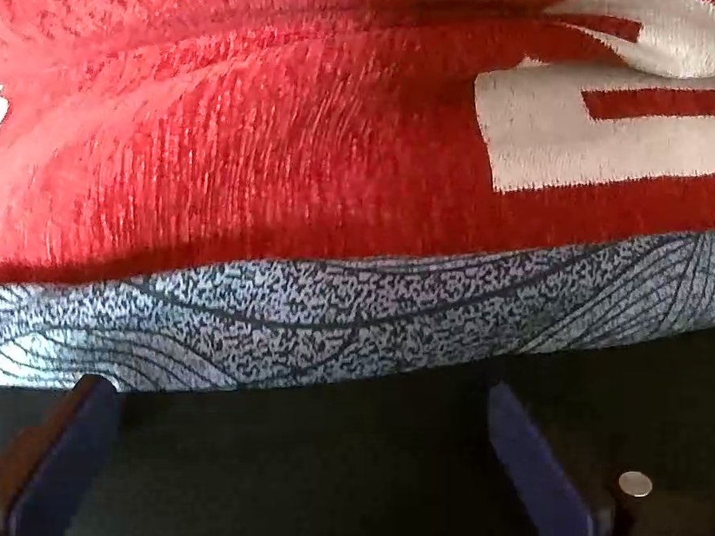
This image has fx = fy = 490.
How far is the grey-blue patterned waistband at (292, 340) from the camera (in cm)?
12.1
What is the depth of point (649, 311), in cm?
10.7
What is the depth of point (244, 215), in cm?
13.9
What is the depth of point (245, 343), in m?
0.119
